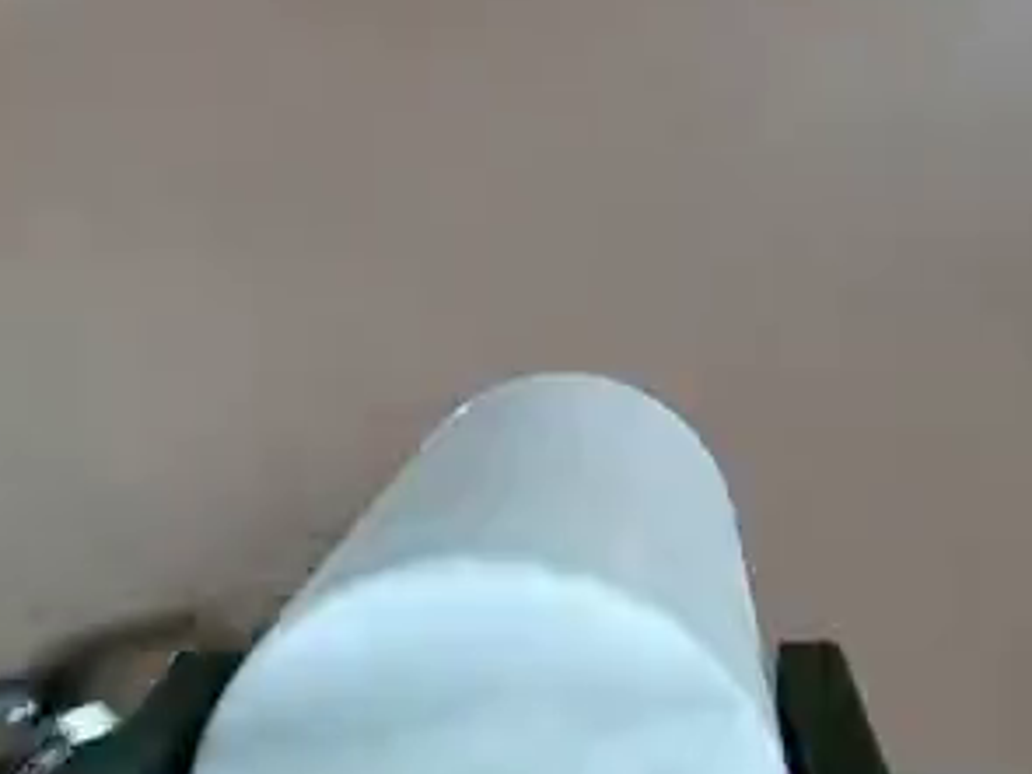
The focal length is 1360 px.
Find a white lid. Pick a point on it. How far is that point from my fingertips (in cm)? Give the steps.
Where the fingertips would meet: at (518, 684), depth ≈ 15.6 cm
White lid: at (502, 747), depth ≈ 11.8 cm
Ahead = object depth - fingertip depth = 11.8 - 15.6 = -3.8 cm
Right of the fingertips ≈ 0.1 cm
Down from the fingertips ≈ -0.8 cm
Total distance = sqrt(ahead^2 + right^2 + down^2) = sqrt((-3.8)^2 + 0.1^2 + (-0.8)^2) = 3.9 cm
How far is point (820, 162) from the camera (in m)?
0.506
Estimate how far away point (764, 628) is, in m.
0.507
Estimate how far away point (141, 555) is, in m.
0.531
